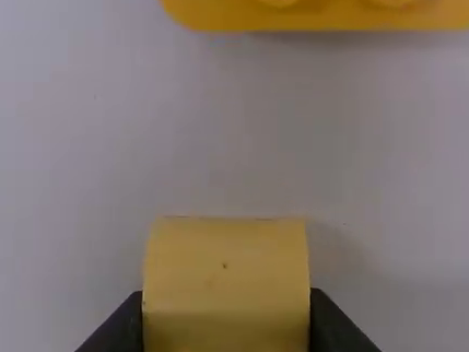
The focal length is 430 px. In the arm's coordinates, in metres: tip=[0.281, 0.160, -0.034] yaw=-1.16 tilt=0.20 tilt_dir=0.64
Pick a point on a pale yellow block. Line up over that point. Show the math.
Pale yellow block: pixel (226, 289)
Where the gripper would land: (229, 314)
Gap right in the picture: about 0.001 m
Gap up in the picture: about 0.014 m
Picture right, in the arm's axes = (cos(yaw), sin(yaw)) = (cos(-1.16), sin(-1.16)) = (0.399, -0.917)
Picture up, in the arm's axes = (-sin(yaw), cos(yaw)) = (0.917, 0.399)
Move = gap right * picture right + gap up * picture up = 0.001 * (0.399, -0.917) + 0.014 * (0.917, 0.399) = (0.013, 0.005) m
Goal = tip + move = (0.281, 0.160) + (0.013, 0.005) = (0.294, 0.165) m
Distance to move = sqrt(0.013^2 + 0.005^2) = 0.014 m
Lined up before moving (within 0.02 m)? 0.014 < 0.02, so yes
